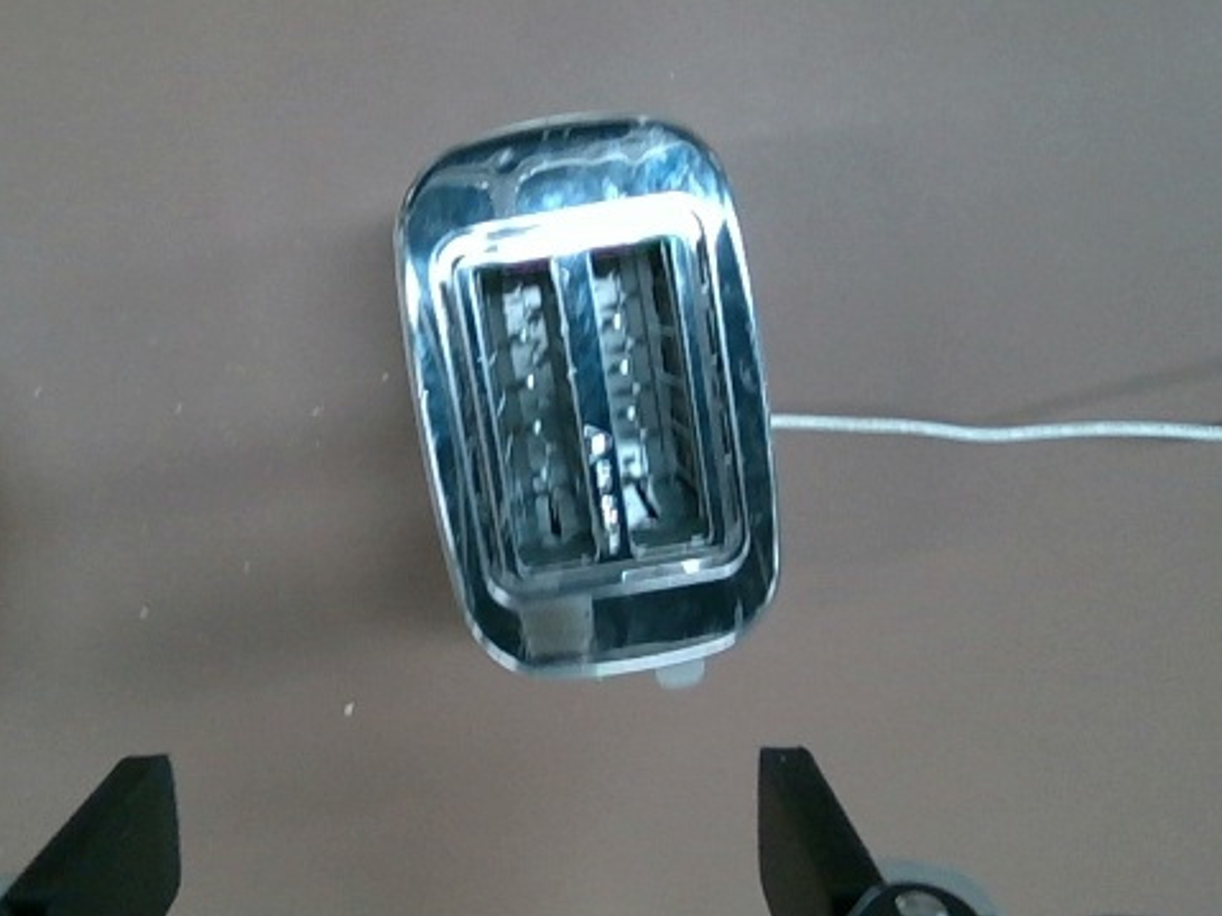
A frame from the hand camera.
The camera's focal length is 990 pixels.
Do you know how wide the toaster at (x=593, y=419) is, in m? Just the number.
0.154

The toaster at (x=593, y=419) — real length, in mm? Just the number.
250

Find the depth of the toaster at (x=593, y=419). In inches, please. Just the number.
17.2

